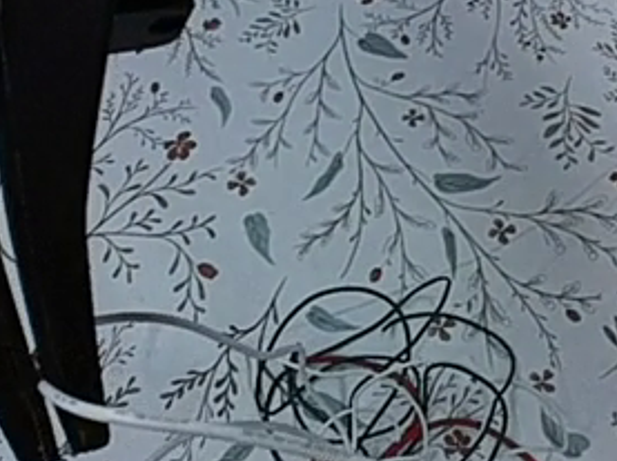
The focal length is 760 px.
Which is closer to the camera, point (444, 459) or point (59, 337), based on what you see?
point (59, 337)

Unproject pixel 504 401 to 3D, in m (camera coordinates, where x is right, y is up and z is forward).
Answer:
(0.087, -0.079, 0.332)

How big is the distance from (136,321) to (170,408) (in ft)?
0.16

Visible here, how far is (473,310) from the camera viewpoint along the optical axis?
357 mm

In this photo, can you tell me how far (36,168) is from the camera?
0.312ft

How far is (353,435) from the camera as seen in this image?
332mm

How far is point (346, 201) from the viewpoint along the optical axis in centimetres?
39.6

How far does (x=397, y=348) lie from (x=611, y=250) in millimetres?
122

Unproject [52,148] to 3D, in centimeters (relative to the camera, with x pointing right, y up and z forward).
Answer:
(-3.4, 1.0, 9.6)

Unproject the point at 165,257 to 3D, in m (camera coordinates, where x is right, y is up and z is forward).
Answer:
(-0.074, -0.014, 0.389)

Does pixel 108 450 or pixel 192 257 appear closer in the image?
pixel 108 450

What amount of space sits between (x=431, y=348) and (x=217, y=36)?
0.796ft

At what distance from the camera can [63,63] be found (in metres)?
0.09

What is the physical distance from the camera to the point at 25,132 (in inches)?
3.69

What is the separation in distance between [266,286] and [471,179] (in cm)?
12.2

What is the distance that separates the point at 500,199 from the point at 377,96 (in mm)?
97

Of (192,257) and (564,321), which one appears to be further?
(192,257)

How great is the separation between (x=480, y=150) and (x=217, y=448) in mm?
209

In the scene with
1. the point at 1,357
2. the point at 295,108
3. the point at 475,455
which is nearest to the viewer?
the point at 1,357

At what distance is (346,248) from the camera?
1.255 ft

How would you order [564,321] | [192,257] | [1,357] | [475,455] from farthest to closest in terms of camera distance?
[192,257] → [564,321] → [475,455] → [1,357]

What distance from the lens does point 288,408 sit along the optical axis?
34.1cm

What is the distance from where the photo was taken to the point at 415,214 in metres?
0.39
